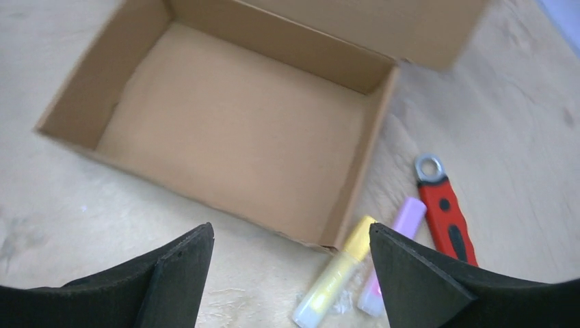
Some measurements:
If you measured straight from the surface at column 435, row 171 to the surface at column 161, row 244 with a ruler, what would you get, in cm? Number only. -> 28.8
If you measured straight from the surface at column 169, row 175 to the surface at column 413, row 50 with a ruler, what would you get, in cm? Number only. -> 26.2
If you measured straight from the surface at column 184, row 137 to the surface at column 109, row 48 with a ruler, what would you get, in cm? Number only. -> 10.4
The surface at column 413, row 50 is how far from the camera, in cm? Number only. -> 27.6
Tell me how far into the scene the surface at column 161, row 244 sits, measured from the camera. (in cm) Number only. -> 27.7
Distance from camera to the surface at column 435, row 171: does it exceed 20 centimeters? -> Yes.
